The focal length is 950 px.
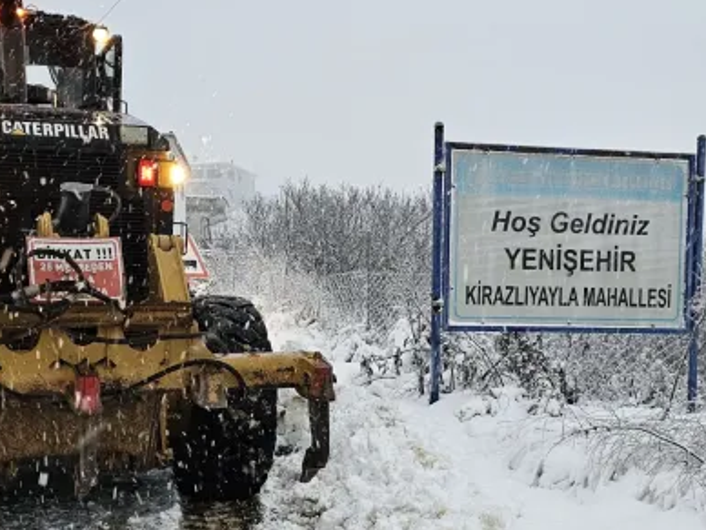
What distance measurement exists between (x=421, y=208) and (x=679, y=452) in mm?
23933

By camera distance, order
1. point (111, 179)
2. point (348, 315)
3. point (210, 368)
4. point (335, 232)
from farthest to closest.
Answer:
point (335, 232)
point (348, 315)
point (111, 179)
point (210, 368)

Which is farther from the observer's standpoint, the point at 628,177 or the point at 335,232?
the point at 335,232

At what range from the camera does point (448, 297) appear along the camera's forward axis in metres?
7.49

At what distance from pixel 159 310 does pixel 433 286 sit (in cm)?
280

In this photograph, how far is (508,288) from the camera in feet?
24.6

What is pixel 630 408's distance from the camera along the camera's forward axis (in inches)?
276

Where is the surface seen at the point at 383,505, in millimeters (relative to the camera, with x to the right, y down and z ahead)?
(161, 1291, 5112)

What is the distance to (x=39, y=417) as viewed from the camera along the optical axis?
4854mm

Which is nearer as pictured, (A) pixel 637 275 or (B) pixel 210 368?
(B) pixel 210 368

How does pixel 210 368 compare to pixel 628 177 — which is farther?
pixel 628 177

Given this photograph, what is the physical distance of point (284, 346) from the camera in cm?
1267

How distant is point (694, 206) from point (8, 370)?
551cm

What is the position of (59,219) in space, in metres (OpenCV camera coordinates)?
(-1.71, -0.26, 5.53)

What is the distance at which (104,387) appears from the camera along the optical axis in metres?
4.80

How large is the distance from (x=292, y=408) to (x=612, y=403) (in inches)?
101

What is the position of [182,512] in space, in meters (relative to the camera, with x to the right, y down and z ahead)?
(-1.01, 1.46, 5.63)

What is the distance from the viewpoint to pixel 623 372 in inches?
363

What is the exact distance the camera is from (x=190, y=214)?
20320 mm

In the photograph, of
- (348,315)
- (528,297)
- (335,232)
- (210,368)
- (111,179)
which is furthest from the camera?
(335,232)

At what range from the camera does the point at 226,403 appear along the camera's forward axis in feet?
16.2

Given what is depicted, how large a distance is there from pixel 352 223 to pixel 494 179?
19799 mm

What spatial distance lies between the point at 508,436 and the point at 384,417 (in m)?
1.10
